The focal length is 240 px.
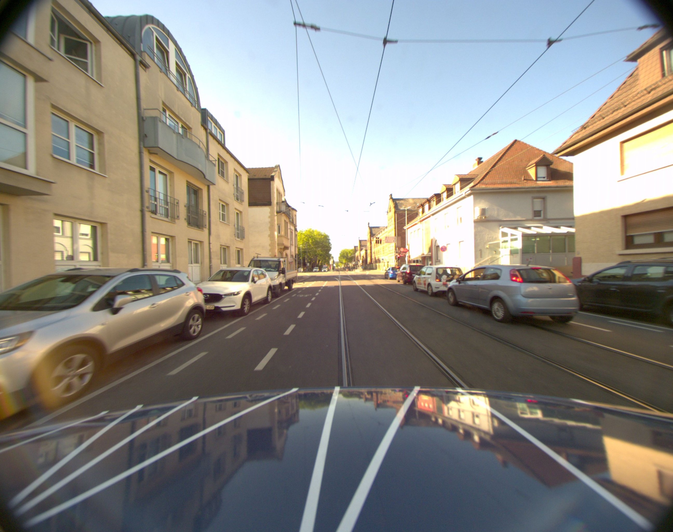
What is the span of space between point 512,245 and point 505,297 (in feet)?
57.7

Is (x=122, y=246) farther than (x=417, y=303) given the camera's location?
No

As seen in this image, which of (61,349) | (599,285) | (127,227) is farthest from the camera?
(127,227)

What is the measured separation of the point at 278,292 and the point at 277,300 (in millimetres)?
432

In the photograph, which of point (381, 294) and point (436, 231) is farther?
point (436, 231)

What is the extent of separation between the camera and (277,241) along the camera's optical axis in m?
26.1

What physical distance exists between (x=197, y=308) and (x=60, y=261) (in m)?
4.22

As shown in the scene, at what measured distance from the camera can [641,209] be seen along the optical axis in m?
8.77

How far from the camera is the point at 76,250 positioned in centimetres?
789

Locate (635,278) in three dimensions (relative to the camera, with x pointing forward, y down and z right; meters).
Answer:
(6.23, 0.27, 7.84)

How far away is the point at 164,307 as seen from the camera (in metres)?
4.58

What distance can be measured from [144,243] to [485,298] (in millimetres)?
11349

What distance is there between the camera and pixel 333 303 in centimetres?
1072

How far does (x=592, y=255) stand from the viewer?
415 inches

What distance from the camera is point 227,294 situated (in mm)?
7406

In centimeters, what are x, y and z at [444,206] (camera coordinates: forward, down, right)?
(2443, -641, 1100)

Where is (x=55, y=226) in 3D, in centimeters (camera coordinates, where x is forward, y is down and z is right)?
(613, -109, -731)

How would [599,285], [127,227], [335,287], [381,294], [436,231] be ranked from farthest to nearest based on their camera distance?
[436,231] → [335,287] → [381,294] → [127,227] → [599,285]

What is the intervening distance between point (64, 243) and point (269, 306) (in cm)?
650

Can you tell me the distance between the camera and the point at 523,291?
5.44 m

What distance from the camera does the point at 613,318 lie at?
23.3 feet

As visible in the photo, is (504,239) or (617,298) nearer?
(617,298)

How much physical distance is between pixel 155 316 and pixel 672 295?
435 inches
